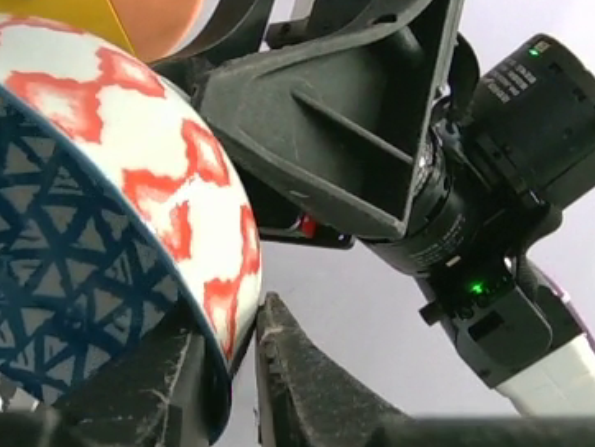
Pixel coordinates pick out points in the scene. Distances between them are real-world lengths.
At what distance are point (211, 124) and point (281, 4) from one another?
1.906ft

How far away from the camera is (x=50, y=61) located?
10.3 cm

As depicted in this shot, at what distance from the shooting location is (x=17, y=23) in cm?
11.1

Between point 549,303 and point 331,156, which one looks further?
point 549,303

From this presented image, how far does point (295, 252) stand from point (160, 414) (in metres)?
0.679

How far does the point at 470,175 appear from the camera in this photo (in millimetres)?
301

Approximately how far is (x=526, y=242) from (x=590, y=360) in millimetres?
97

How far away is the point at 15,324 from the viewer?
17.7 cm

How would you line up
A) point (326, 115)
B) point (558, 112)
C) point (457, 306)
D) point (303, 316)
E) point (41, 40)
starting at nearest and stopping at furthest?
point (41, 40)
point (326, 115)
point (558, 112)
point (457, 306)
point (303, 316)

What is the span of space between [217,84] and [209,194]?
0.044m

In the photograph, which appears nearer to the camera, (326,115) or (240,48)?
(326,115)

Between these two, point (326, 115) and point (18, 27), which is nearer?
point (18, 27)

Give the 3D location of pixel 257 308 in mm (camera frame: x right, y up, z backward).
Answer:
(-8, -17, -129)

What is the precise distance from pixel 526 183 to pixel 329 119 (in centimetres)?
14.6

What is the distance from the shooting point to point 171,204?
0.105 m

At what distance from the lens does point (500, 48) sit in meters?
0.718

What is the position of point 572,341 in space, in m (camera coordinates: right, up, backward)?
(0.143, -0.061, -0.350)

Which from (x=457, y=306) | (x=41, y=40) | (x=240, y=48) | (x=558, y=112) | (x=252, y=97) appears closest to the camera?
(x=41, y=40)

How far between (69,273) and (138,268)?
2.1 centimetres

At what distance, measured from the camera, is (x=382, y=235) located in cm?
19.7

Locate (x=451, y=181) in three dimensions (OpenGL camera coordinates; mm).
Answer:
(66, 18, -285)

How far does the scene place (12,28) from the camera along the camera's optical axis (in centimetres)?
10.7

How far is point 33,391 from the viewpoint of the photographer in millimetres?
174
